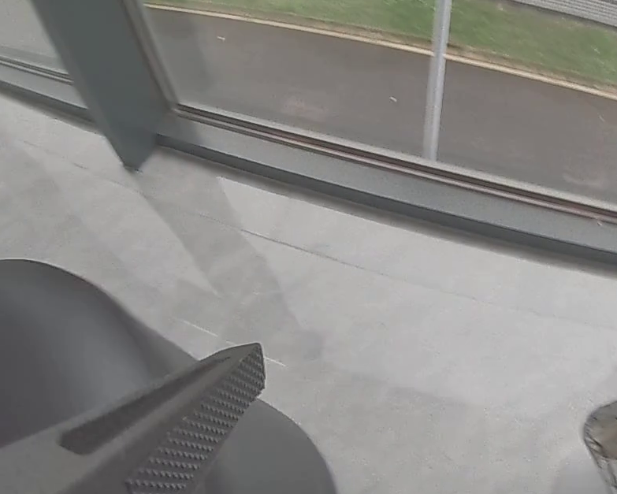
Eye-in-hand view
[INFO] the spot at x=481, y=113 z distance from camera (millimeters): 529
[INFO] the spot at x=380, y=318 camera distance (millimeters): 640
[INFO] the spot at x=341, y=315 z-depth (millimeters): 654
[INFO] the spot at x=615, y=159–the spot at x=380, y=318 distance (millimeters): 442
